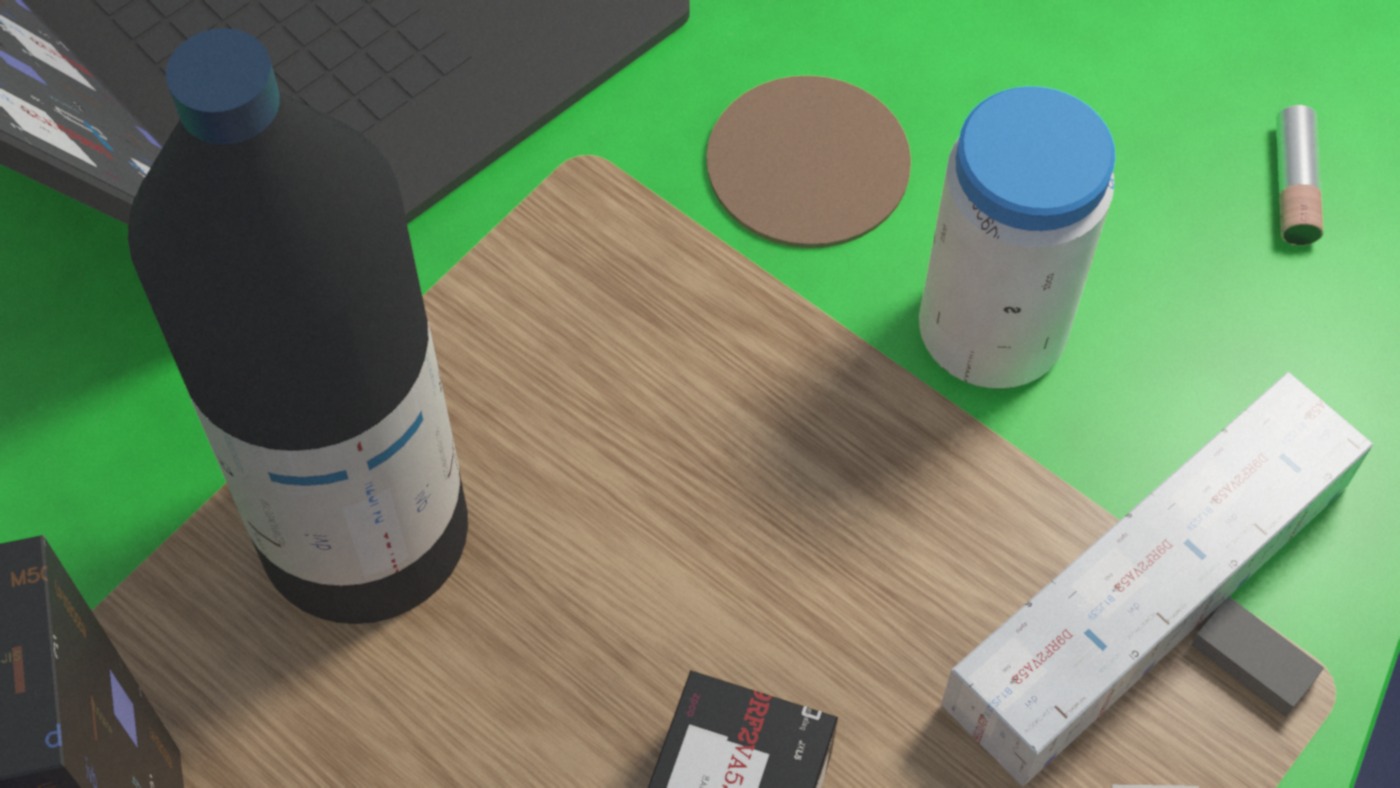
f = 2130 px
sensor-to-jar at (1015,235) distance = 815 millimeters
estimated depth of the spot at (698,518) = 890 millimeters
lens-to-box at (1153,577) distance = 834 millimeters
